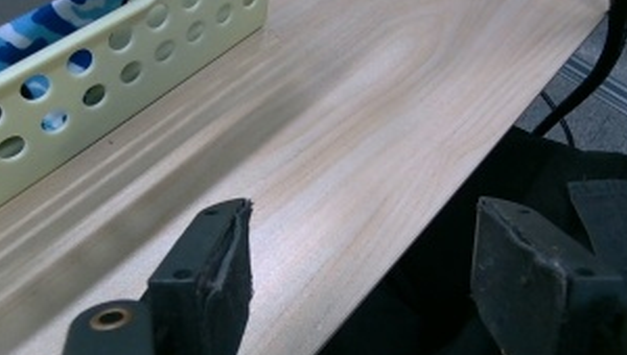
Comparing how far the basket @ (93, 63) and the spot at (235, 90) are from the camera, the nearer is the basket @ (93, 63).
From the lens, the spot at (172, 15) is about 0.16 meters away.
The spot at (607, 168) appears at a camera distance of 0.29 meters.
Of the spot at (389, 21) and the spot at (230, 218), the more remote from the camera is the spot at (389, 21).
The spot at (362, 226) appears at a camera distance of 0.16 meters.
